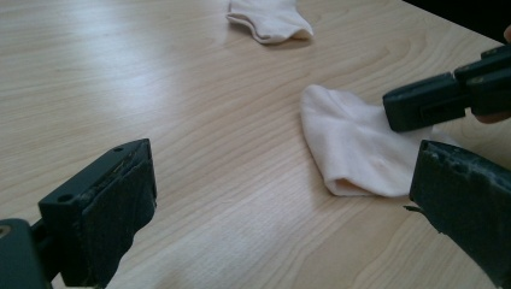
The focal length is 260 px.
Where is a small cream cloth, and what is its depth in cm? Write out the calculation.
Location: (271, 18)
Endpoints: (230, 22), (306, 22)
Size in pixels = 306 - 230 = 76 px
Actual size ≈ 8.7 cm
Distance = focal length * actual size / size in pixels = 260 * 8.7 / 76 = 29.8 cm
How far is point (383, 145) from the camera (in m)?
0.17
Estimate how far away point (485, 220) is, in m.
0.07
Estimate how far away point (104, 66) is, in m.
0.21
